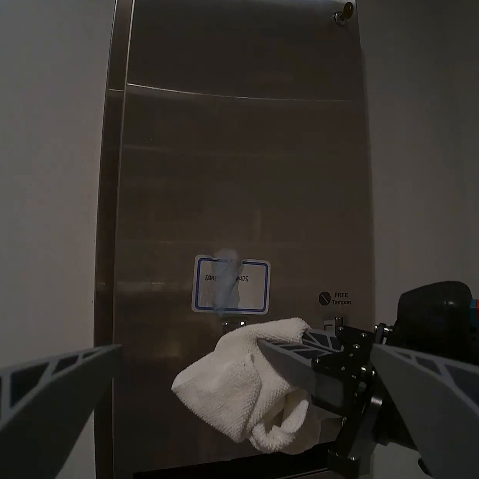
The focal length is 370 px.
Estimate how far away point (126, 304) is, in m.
0.360
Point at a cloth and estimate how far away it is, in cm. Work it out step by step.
Position in the image: (233, 394)
Opposite edges: (234, 330), (263, 452)
Size in pixels = sqrt((263 - 234)**2 + (452 - 330)**2) = 125 px
Physical size ~ 9.7 cm
Depth = focal length * physical size / size in pixels = 370 * 9.7 / 125 = 28.7 cm
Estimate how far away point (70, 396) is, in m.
0.085
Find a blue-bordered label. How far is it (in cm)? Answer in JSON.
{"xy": [232, 285], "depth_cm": 39.9}
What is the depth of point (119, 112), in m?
0.377
